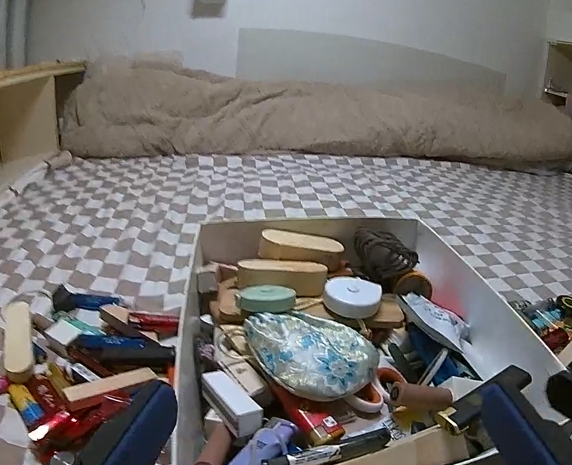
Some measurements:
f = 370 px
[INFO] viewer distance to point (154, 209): 27.6 inches
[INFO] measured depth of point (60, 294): 15.6 inches
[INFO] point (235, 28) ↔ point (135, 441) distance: 54.7 inches
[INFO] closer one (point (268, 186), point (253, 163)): point (268, 186)
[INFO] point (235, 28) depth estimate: 47.2 inches
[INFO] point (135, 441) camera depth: 3.2 inches
